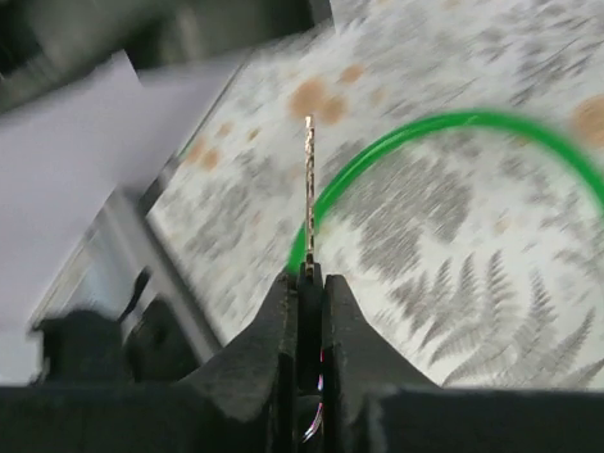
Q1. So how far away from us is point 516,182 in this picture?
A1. Depth: 38.7 cm.

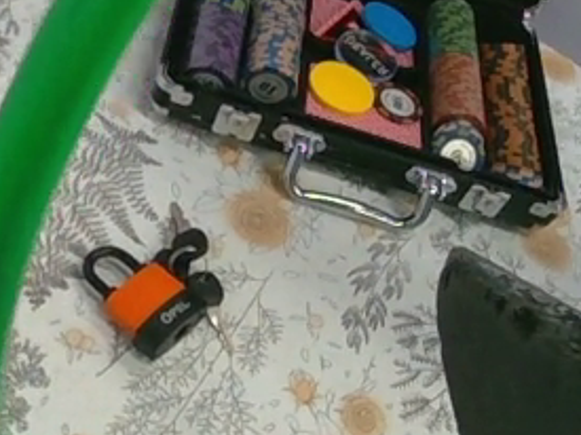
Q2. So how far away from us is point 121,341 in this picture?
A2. Depth: 50.9 cm.

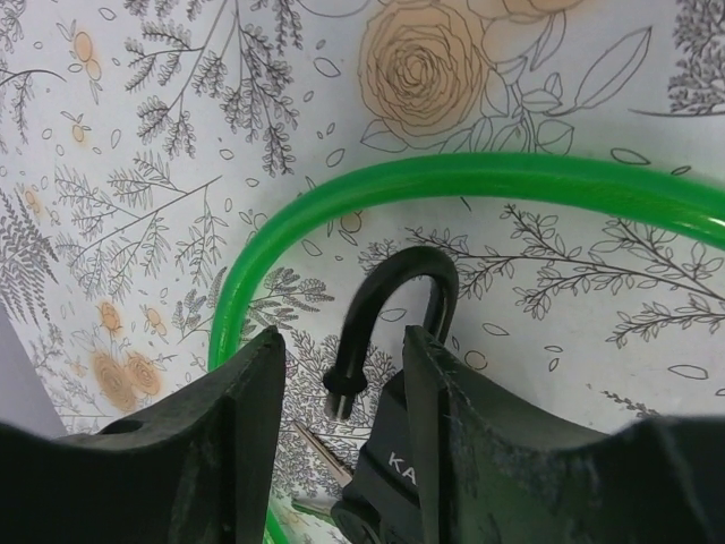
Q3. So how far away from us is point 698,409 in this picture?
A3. Depth: 13.3 cm.

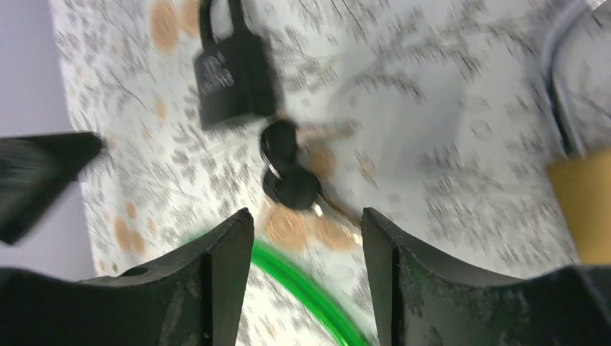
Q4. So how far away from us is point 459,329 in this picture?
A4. Depth: 5.7 cm.

